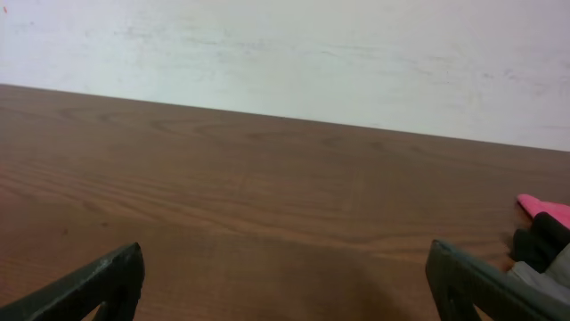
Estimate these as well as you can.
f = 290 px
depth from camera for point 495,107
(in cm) Roughly 53.4 centimeters.
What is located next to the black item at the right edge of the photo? A pink item and a grey item are next to the black one.
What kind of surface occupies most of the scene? Most of the scene is occupied by a brown surface with a wood grain.
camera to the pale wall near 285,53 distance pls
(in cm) Roughly 54.5 centimeters.
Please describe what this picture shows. The picture shows a mostly bare brown wood-grain surface in front of a pale wall, with dark gripper fingers at the lower corners and some pink, black and grey items, possibly fabric, at the right edge.
